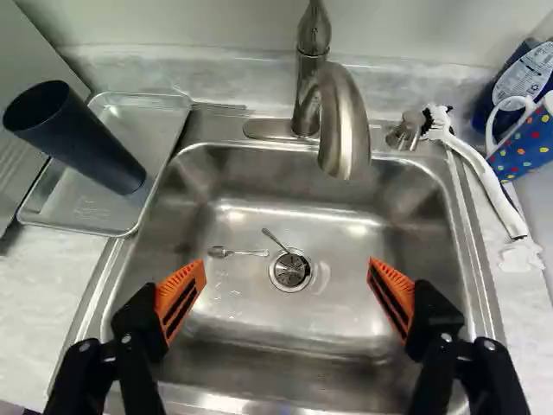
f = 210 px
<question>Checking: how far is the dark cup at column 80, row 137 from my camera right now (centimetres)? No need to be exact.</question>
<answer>Approx. 26 centimetres.</answer>
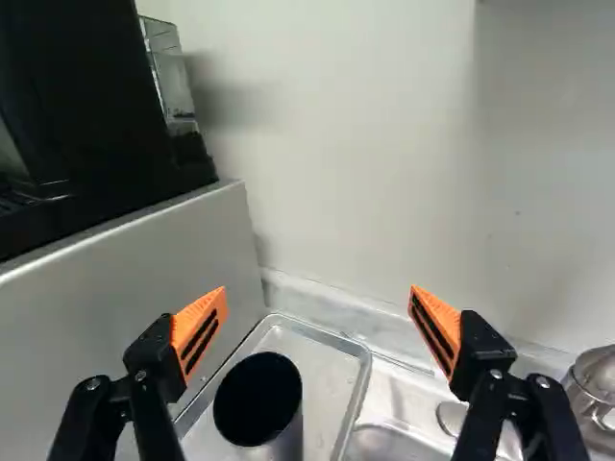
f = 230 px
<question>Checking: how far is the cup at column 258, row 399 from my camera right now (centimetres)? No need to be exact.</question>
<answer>Approx. 28 centimetres.</answer>
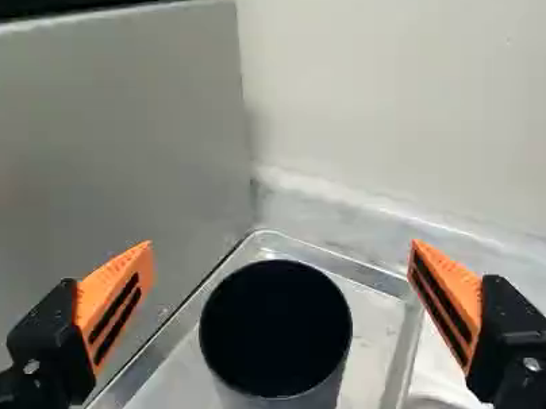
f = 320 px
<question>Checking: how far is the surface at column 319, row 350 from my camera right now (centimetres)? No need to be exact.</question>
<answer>Approx. 24 centimetres.</answer>
